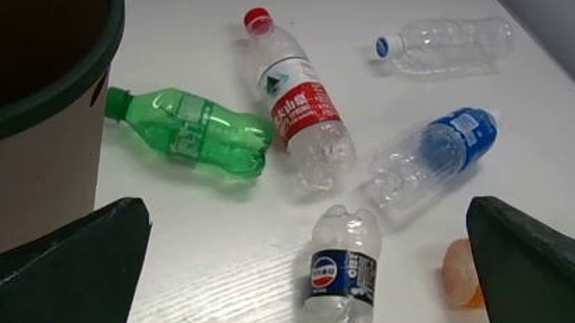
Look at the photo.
Along the direction of approach, how far does the orange white-capped bottle at (457, 272) lie ahead of the tips?
a. 316 mm
b. 662 mm
c. 72 mm
d. 151 mm
d. 151 mm

So is the orange white-capped bottle at (457, 272) left of the fingers, or right of them?
a. left
b. right
b. right

